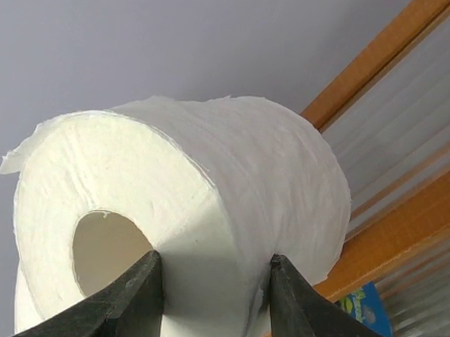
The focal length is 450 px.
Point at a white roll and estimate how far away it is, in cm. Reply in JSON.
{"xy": [205, 181], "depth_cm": 12.6}
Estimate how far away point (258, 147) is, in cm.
15.8
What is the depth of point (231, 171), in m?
0.136
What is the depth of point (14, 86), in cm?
30.1
